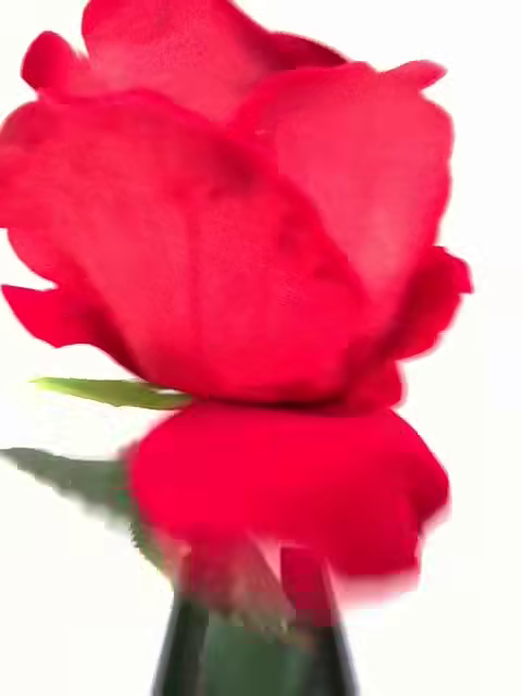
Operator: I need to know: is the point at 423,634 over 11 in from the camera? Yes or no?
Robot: no
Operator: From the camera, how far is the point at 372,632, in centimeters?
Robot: around 11.9 cm
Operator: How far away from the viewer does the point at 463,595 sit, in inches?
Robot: around 4.7 in
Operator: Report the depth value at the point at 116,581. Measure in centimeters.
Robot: around 11.8 cm
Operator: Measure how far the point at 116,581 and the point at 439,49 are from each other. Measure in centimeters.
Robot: around 18.7 cm
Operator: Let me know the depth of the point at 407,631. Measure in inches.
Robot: around 4.7 in
